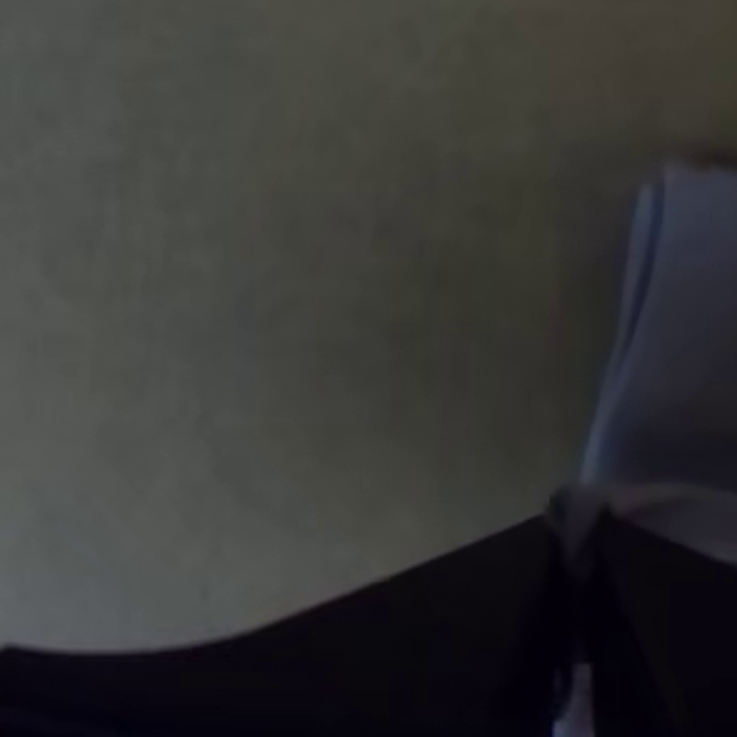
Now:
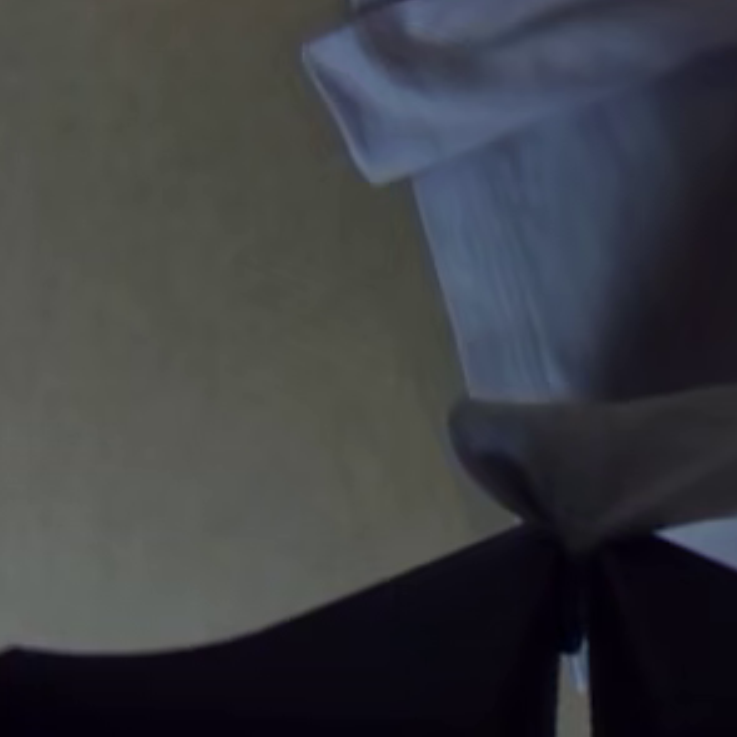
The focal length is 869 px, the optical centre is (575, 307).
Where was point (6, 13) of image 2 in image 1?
[87, 171]
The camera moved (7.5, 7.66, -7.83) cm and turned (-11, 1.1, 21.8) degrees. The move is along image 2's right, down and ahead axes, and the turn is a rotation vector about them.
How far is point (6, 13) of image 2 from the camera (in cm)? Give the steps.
In image 1: (87, 171)
Lens distortion: too large to triangulate
Depth by eye ≈ 21.7 cm
